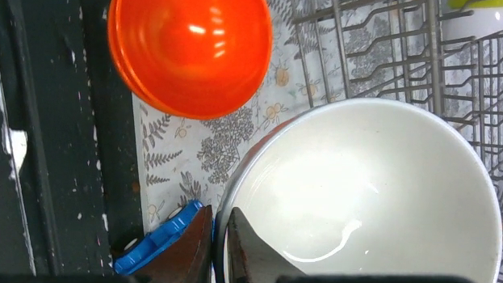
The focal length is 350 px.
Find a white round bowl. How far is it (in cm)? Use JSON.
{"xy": [360, 190], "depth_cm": 18.0}
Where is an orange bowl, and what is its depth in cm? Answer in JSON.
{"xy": [191, 15], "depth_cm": 24.6}
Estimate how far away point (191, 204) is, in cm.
30.9
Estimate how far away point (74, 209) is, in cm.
27.5
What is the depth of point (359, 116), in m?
0.147
